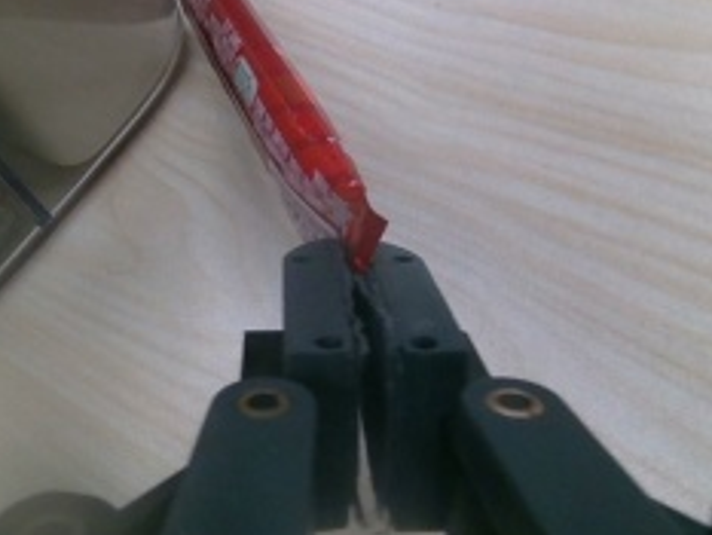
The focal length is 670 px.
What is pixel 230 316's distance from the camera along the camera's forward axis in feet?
0.489

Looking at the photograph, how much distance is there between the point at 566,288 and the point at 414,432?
3.04 inches

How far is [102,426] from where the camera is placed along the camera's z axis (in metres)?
0.139

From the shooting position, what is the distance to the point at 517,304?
5.73 inches

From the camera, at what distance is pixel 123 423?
13.9 centimetres

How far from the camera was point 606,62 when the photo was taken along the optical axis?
0.174 m

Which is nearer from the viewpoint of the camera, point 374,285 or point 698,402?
point 374,285

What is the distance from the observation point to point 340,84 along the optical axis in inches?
7.03

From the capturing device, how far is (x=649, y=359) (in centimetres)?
13.8

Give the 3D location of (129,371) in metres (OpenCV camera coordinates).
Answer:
(-0.050, 0.023, 0.144)

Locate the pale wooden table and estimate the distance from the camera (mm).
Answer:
(637,105), 167 mm

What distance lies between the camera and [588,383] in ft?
0.448

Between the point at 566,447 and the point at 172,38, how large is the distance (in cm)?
15.3

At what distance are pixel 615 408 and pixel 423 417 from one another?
0.069 meters

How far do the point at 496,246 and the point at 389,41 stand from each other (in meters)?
0.070

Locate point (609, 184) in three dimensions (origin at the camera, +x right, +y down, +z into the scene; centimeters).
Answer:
(5.7, -1.9, 15.7)

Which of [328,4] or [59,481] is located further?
[328,4]

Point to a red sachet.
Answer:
(273, 105)

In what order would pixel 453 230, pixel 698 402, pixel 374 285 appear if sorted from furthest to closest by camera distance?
pixel 453 230
pixel 698 402
pixel 374 285
